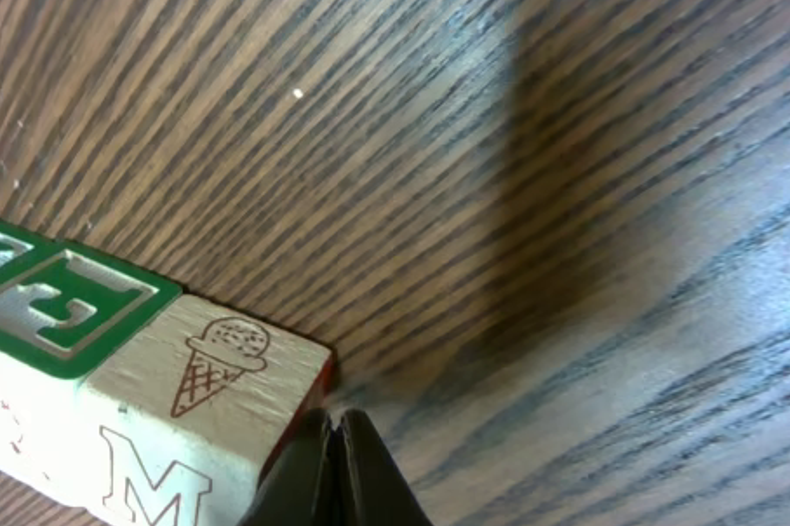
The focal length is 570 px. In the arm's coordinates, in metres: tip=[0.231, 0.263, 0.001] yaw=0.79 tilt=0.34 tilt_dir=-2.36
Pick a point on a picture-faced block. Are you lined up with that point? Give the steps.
Picture-faced block: pixel (200, 391)
Going straight down, the gripper lands at: (353, 395)
Offset right in the picture ≈ -0.019 m
Offset up in the picture ≈ 0.012 m
Picture right, in the arm's axes = (cos(yaw), sin(yaw)) = (cos(0.79), sin(0.79)) = (0.704, 0.710)
Picture up, in the arm's axes = (-sin(yaw), cos(yaw)) = (-0.710, 0.704)
Move = offset right · picture right + offset up · picture up = -0.019 · (0.704, 0.710) + 0.012 · (-0.710, 0.704) = (-0.022, -0.005) m
Goal = tip + move = (0.231, 0.263) + (-0.022, -0.005) = (0.209, 0.258) m
Distance to move = √((-0.022)² + (-0.005)²) = 0.023 m
Lined up (within 0.02 m)? 0.023 ≥ 0.02, so no
